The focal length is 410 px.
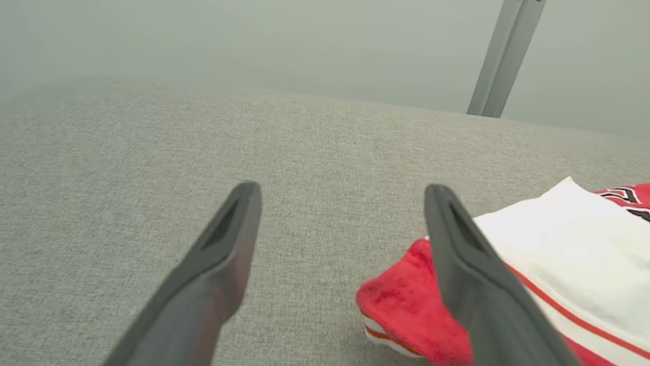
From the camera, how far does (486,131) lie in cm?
44.6

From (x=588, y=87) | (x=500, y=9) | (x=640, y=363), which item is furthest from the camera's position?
(x=588, y=87)

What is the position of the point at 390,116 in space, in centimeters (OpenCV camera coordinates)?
(7.2, -7.3, 45.0)

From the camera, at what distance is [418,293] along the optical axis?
18.7 centimetres

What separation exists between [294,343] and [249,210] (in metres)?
0.137

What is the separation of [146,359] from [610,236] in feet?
0.813

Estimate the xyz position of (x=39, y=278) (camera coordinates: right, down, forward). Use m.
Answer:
(-0.155, 0.052, 0.221)

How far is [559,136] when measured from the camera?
1.535 ft

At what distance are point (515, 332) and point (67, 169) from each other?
12.81 inches

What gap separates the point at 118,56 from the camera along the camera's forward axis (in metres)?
0.753

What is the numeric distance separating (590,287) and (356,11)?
2.018 ft

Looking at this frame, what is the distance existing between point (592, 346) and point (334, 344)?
119 mm

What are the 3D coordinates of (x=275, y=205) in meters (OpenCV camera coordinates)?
(-0.034, 0.016, 0.289)

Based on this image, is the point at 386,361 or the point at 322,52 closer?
the point at 386,361

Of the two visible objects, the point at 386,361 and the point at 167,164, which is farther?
the point at 167,164

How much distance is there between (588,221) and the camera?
235mm

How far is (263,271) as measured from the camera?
241mm

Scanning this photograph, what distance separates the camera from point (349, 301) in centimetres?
23.3

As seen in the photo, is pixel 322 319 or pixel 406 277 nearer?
pixel 406 277

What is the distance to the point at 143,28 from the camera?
72.4cm

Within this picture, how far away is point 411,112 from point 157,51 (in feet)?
1.695

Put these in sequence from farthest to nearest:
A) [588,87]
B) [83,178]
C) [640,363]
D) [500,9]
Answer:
1. [588,87]
2. [500,9]
3. [83,178]
4. [640,363]

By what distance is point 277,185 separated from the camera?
0.307 meters
